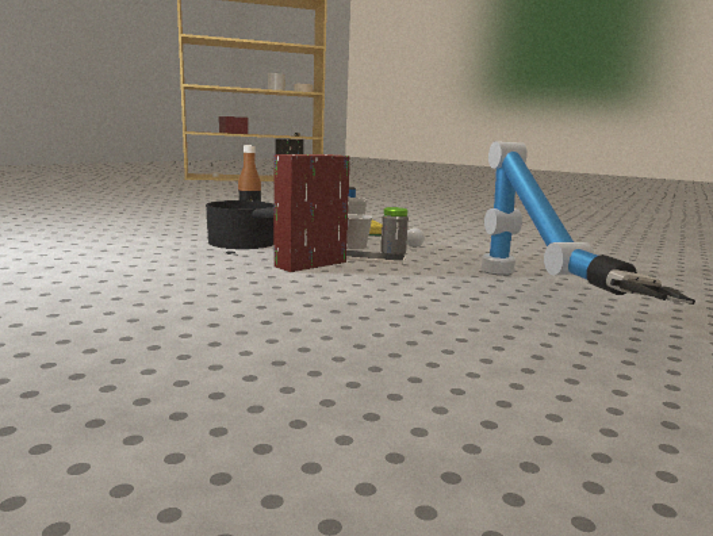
between the cup at 357,230 and the box at 310,210 which is further from camera Answer: cup
Please tell me whether the jar at 394,230 or the surface at 121,294 is farther from the camera. Answer: jar at 394,230
Estimate depth: the pot at 240,224. In metres, please. A rough figure will do. Answer: 1.3
Is the surface at 646,335 more distant from the camera than 0.4 m? Answer: yes
If I drew a straight line from the pot at 240,224 to the jar at 394,230, how long would it be (metres)? A rough figure will do. Answer: 0.4
